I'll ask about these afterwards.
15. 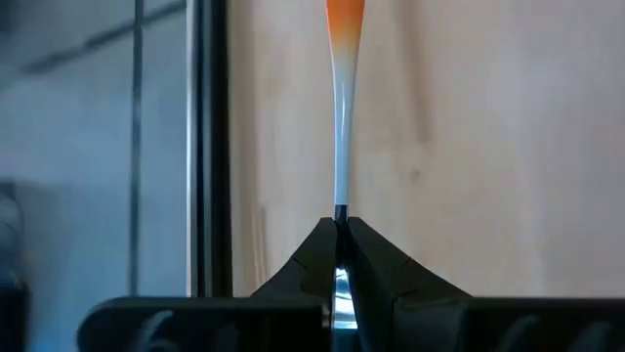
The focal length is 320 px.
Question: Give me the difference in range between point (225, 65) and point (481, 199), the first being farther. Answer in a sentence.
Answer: The depth of point (225, 65) minus the depth of point (481, 199) comes out to 0.080 m.

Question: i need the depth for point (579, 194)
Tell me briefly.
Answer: The distance between the lens and point (579, 194) is 0.141 m.

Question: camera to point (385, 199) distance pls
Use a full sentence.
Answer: In this image, the depth of point (385, 199) is roughly 0.179 m.

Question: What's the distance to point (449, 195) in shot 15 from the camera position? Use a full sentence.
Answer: The estimated depth of point (449, 195) in shot 15 from the camera is 0.164 m.

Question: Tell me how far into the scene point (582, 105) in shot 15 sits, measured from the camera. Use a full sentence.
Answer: From the lens, point (582, 105) in shot 15 is about 0.142 m away.

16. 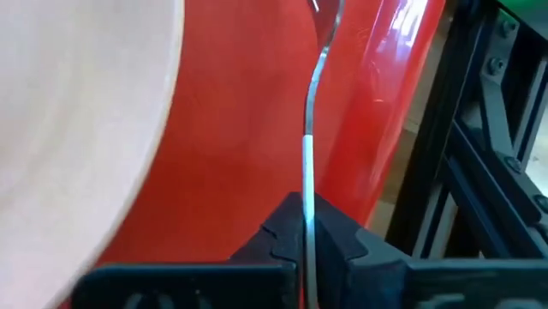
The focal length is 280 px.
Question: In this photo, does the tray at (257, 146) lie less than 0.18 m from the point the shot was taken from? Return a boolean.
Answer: true

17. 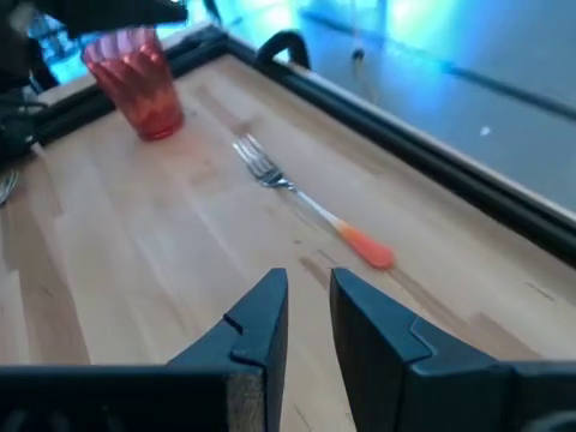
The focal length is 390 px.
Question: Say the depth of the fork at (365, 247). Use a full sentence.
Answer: From where the picture was taken, the fork at (365, 247) is about 0.321 m away.

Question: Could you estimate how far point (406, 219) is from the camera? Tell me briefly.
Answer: From the lens, point (406, 219) is about 0.334 m away.

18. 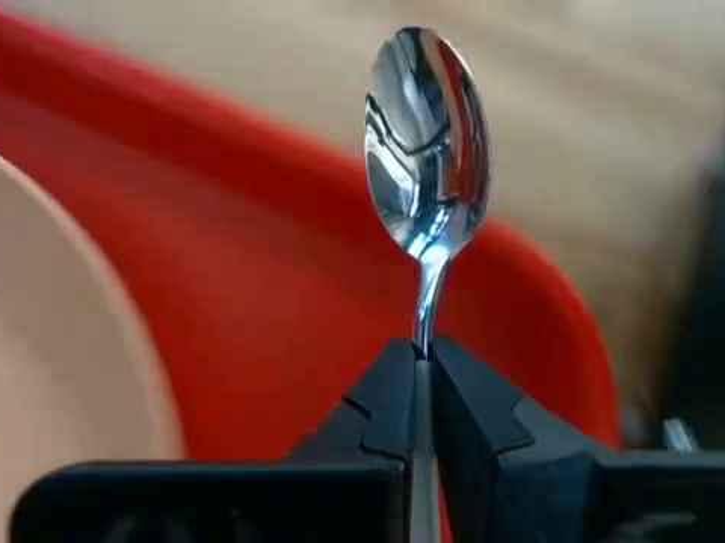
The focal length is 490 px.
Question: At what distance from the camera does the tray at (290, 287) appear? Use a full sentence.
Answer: From the viewpoint of this photo, the tray at (290, 287) is 0.173 m away.

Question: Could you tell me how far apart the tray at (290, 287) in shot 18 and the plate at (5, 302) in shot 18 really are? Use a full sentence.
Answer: The vector from the tray at (290, 287) in shot 18 to the plate at (5, 302) in shot 18 has a length of 0.097 m.

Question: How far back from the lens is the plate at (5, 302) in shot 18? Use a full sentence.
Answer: The plate at (5, 302) in shot 18 lies at roughly 0.170 m from the camera.

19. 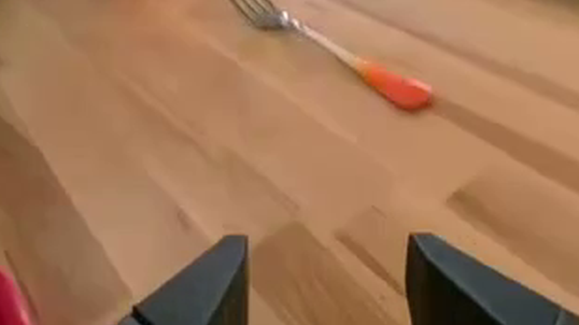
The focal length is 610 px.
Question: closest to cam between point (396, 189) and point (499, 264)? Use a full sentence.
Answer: Between point (396, 189) and point (499, 264), the one that comes first in depth is point (499, 264).

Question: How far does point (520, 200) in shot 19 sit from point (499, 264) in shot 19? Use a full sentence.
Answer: The distance of point (499, 264) in shot 19 from point (520, 200) in shot 19 is about 0.036 m.

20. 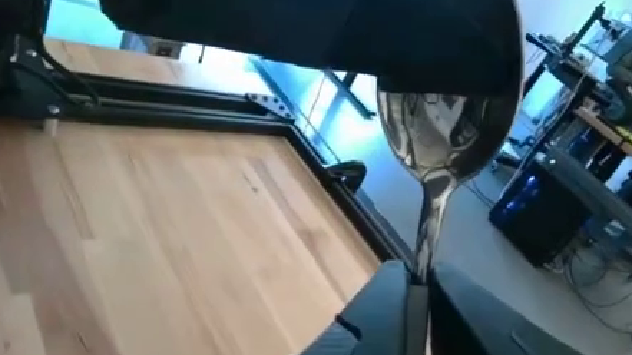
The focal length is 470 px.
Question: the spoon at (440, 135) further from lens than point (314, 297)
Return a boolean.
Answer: false

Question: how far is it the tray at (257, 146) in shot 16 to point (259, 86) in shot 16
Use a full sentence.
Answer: The distance of the tray at (257, 146) in shot 16 from point (259, 86) in shot 16 is about 0.027 m.

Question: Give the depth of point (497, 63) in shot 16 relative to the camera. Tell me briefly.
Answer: Point (497, 63) in shot 16 sits 0.150 m from the camera.

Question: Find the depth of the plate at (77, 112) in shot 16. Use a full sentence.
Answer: The plate at (77, 112) in shot 16 sits 0.091 m from the camera.

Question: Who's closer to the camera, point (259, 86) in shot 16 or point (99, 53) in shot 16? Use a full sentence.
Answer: Checking point (259, 86) in shot 16 against point (99, 53) in shot 16, the one with less depth is point (99, 53) in shot 16.

